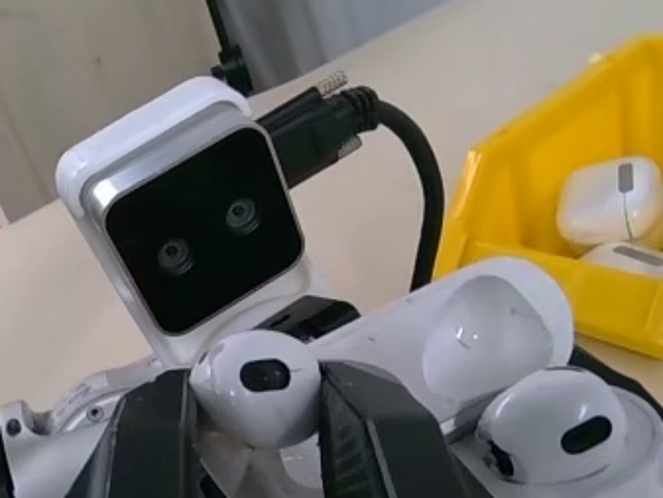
Question: The earbud seen at (256,392) or pixel (632,126): which one is farther away from the camera?
Answer: pixel (632,126)

Question: How far off is pixel (418,410) from whoever took this picture? Round it. Don't use digits.
Answer: eight centimetres

Question: How far is pixel (553,378) from where the picture was taken? Round it. Don't use digits.
Answer: thirteen centimetres

Question: Distance of pixel (203,388) from the lens? Round it. Don't use digits.
Answer: ten centimetres

Question: Compute the depth of pixel (656,174) in camera coordinates. Round it. Don't use digits.
Answer: thirty-nine centimetres

Question: Guess how far pixel (103,455) is from the lens. Round it. Don't use digits.
Answer: seven centimetres

Question: What's the camera's distance to pixel (239,207)? Round it. Don't use digits.
Answer: eighteen centimetres

